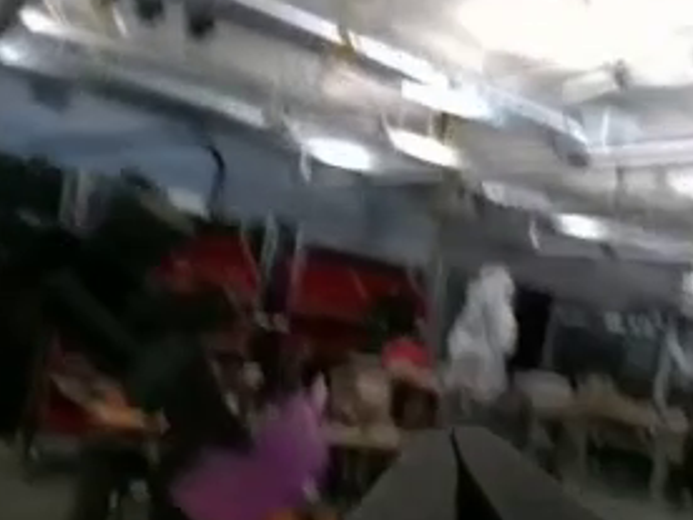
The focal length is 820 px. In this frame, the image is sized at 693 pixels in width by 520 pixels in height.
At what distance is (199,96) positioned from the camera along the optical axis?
4.951 meters

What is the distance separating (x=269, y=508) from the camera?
2.014 feet

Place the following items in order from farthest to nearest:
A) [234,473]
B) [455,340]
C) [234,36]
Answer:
[234,36] → [455,340] → [234,473]

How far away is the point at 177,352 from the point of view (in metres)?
0.605

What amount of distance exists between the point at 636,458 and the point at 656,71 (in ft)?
8.417

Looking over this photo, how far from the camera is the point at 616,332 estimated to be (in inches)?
216.34

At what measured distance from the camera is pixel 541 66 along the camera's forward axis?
4.995 metres

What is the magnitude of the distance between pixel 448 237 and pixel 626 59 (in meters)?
1.643

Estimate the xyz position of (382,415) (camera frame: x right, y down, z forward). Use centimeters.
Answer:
(17.3, 73.6, 376.1)

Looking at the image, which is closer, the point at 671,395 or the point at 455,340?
the point at 455,340

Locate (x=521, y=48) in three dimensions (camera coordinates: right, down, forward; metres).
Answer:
(1.025, -1.225, 4.805)

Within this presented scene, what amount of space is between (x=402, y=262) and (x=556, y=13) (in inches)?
76.01

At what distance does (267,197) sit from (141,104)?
3.144ft

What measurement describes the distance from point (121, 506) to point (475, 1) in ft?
10.108

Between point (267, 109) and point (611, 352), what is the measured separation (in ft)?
9.292

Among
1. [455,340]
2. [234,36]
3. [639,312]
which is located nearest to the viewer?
[455,340]

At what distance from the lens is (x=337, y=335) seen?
15.983 feet

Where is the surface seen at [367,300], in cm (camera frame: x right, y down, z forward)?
(13.9, 26.4, 514.8)

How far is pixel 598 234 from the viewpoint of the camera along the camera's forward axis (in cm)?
546.8

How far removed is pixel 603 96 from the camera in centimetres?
513.2

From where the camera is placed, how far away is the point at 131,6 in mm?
4627

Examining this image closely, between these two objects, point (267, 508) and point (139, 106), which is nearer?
point (267, 508)

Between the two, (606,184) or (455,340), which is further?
(606,184)
